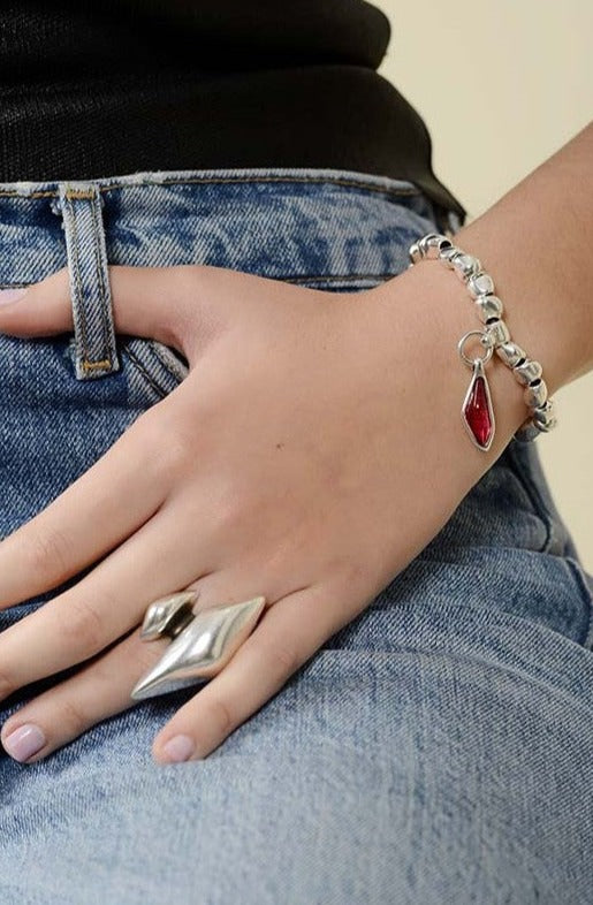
**Find the distance between the belt loop located at column 88, row 280 and the camera. I need it in cm. No need to be exact.**
Roughly 44 centimeters

**Work out how far the silver ring located at column 192, row 640 is from the belt loop located at column 88, row 280. I need it in cm. No need to be exact.**
Roughly 10 centimeters

**Camera distance of the silver ring located at column 192, row 640, in cm? No need to be exact.**
Roughly 42 centimeters

**what depth is the silver beaded bracelet located at column 489, row 343 at
I need it in cm. No need to be exact.**
Roughly 45 centimeters

**Tell me the distance from the camera to the red glass pendant located at column 479, row 409. I need it in cm. No need to be exact.**
Roughly 45 centimeters

**please estimate depth for the surface at column 164, row 659
I need it in cm. No need to be exact.**
Roughly 42 centimeters

**The silver beaded bracelet located at column 489, row 343 from the red glass pendant located at column 479, row 409, distance, in cm? No need to be exact.**
Roughly 2 centimeters

**Looking at this photo, what's the depth of the surface at column 183, row 616, in cm? No need to be exact.**
Roughly 43 centimeters

